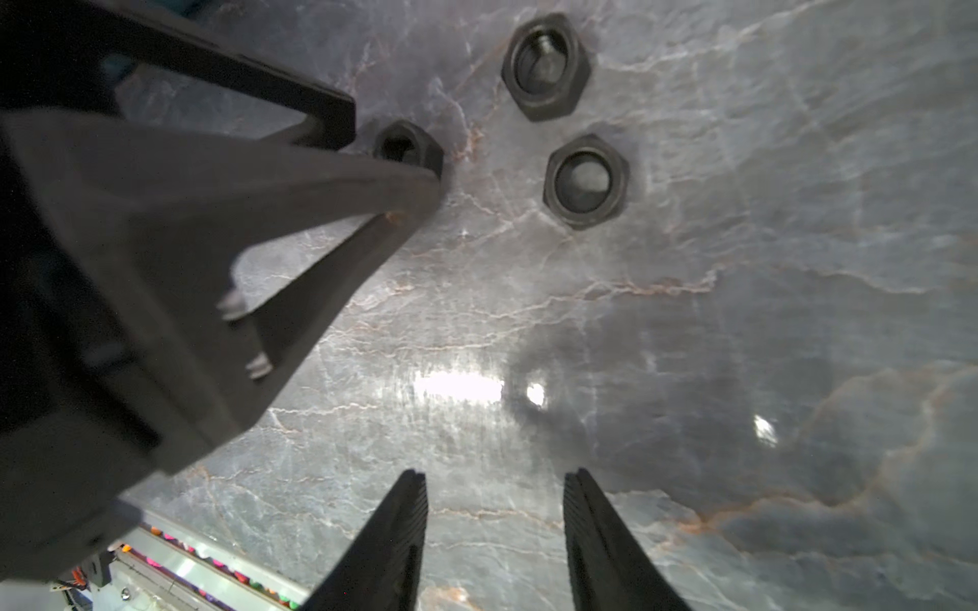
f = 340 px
Prompt: To line the hand up with the black nut located at [545, 66], how far left or right, and how far up or down?
Response: Lining the jaws up with the black nut located at [545, 66] requires a translation of 1.4 cm to the right and 9.9 cm up.

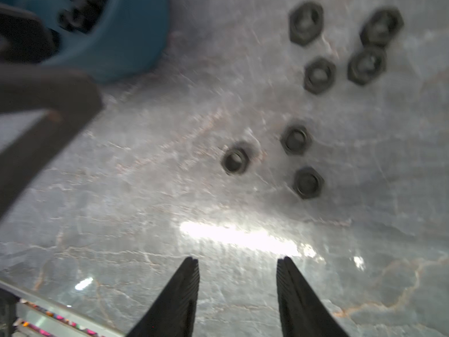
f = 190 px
Prompt: To line the hand up with the black nut located at [306, 15], how far left or right, and how far up or down?
Response: Lining the jaws up with the black nut located at [306, 15] requires a translation of 5.2 cm to the right and 11.3 cm up.

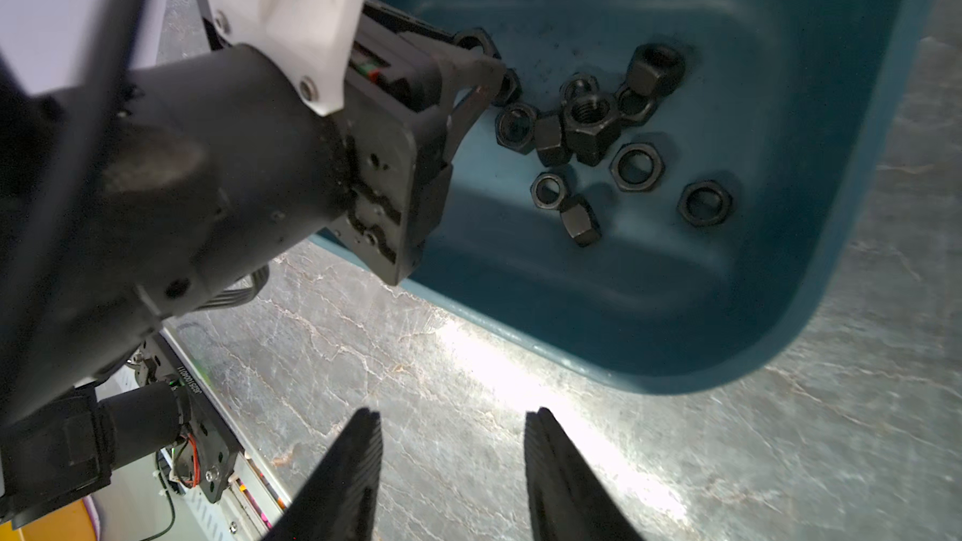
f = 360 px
Prompt: To line the hand up with the black nut located at [656, 72], how far left or right, and how far up or down?
Response: Lining the jaws up with the black nut located at [656, 72] requires a translation of 8.6 cm to the right and 7.5 cm up.

